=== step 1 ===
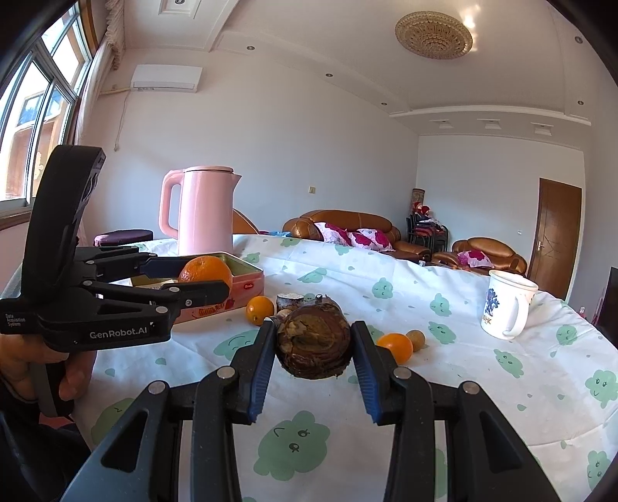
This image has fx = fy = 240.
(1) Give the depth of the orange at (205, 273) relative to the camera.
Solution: 17 centimetres.
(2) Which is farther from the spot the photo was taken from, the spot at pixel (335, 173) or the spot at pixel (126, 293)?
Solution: The spot at pixel (335, 173).
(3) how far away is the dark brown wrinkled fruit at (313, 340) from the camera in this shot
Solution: 10 centimetres.
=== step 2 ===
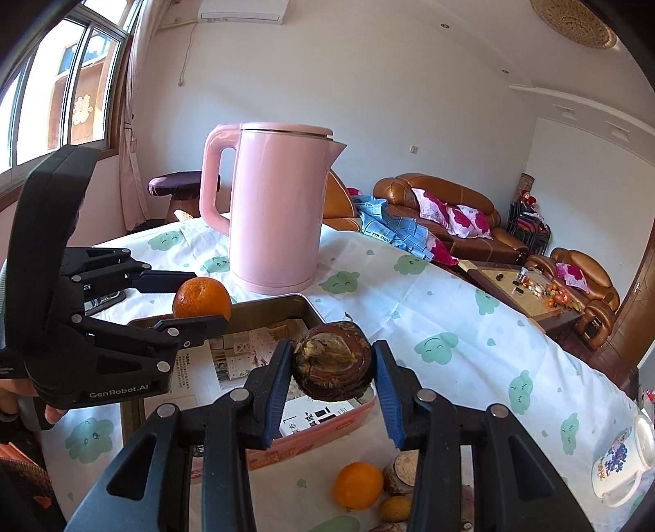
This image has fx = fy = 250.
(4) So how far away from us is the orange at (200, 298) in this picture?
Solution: 16 centimetres.
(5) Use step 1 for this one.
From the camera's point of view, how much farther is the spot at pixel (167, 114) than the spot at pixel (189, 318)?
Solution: 154 centimetres.
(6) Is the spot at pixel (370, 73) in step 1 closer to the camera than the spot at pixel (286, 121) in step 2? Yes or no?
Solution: No.
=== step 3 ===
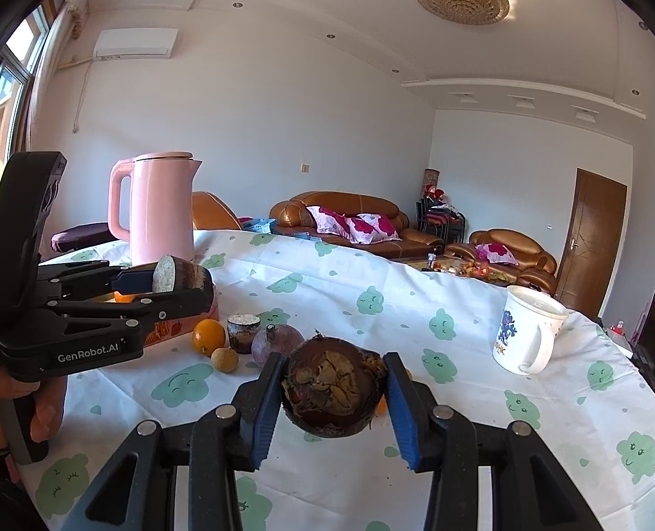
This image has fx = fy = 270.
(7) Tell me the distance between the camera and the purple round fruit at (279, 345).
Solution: 23 centimetres.
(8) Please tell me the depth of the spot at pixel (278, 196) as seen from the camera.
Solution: 290 centimetres.
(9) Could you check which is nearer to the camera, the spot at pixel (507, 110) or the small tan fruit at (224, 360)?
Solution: The small tan fruit at (224, 360).
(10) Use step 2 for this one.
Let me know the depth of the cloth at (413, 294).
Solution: 35 centimetres.
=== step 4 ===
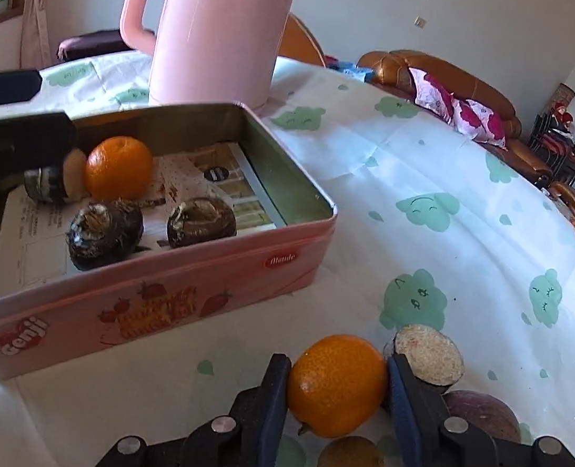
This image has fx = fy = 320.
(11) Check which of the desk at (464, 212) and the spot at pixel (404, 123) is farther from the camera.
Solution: The spot at pixel (404, 123).
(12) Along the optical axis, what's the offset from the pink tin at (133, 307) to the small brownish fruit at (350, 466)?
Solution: -2 centimetres.
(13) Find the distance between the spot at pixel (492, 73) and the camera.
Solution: 261 centimetres.
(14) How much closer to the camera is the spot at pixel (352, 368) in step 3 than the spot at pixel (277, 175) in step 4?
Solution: 11 centimetres.
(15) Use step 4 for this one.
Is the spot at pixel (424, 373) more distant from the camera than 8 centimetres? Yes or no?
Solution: Yes.
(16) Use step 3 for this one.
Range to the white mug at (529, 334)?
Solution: 25 centimetres.
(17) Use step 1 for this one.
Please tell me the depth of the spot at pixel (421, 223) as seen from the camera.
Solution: 386 centimetres.
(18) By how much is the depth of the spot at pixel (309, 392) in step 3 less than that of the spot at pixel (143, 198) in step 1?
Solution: 185 centimetres.
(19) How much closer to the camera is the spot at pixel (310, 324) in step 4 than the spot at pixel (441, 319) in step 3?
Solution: 23 centimetres.
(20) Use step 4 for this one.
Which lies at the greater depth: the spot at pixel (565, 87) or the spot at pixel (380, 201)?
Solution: The spot at pixel (565, 87).
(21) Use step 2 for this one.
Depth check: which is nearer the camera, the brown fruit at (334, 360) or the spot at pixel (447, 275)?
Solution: The brown fruit at (334, 360).
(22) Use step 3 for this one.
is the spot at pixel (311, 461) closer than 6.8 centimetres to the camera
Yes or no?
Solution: No.
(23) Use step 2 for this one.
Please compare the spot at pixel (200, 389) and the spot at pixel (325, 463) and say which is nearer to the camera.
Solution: The spot at pixel (325, 463).
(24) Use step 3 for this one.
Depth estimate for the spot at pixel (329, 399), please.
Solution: 9 centimetres.
